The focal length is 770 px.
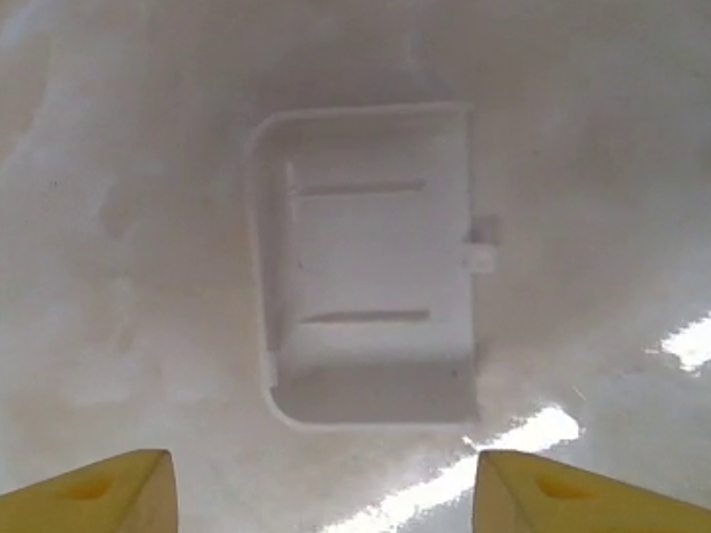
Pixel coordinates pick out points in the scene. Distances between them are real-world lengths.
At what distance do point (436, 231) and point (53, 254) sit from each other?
0.234 feet

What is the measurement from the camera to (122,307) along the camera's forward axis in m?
0.144

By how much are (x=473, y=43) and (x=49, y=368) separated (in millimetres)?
99

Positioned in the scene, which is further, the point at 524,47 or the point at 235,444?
the point at 235,444

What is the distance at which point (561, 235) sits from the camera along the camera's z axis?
134mm

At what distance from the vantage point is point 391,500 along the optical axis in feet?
0.487

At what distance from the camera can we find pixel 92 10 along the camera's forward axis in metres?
0.131

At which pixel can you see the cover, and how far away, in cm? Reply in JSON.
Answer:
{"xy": [368, 270], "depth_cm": 13.8}

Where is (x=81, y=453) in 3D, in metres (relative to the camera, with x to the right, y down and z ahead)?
(-0.054, 0.037, 0.151)

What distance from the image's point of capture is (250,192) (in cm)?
13.7

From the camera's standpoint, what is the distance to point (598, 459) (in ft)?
0.470

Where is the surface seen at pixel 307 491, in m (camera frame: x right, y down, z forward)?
(-0.009, 0.042, 0.149)

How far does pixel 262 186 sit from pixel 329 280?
0.068ft

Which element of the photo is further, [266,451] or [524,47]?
[266,451]

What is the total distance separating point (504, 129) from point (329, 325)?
0.153 feet

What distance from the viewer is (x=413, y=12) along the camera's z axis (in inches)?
5.01

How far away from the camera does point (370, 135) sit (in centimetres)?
13.3
